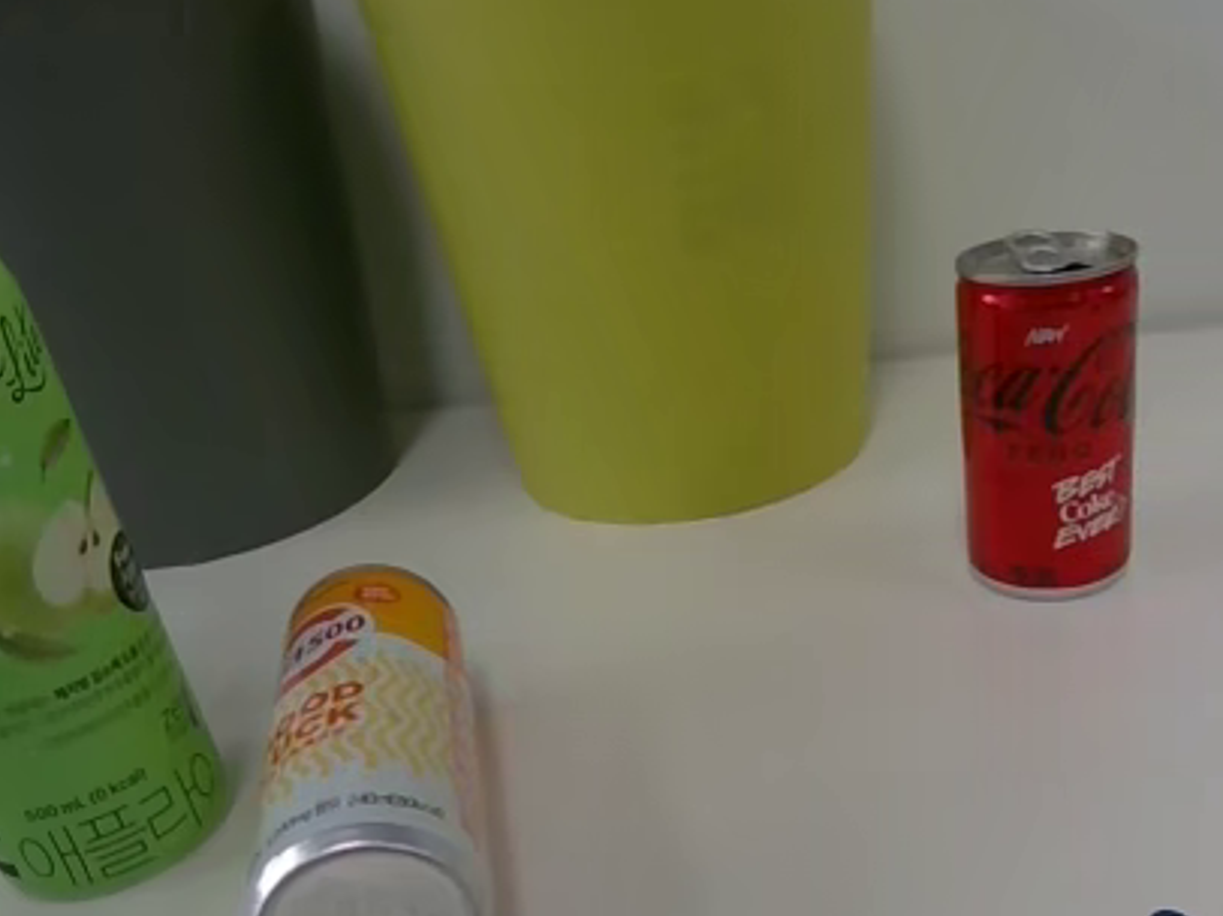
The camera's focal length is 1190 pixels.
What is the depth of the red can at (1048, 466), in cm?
36.5
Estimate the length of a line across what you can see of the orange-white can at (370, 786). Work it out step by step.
Actual size ≈ 4.9 cm
Edges: (263, 786), (480, 786)
Size in the image = 480 - 263 = 217 px
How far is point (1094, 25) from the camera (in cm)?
52.6
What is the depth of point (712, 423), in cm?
44.9
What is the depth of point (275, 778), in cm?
26.8
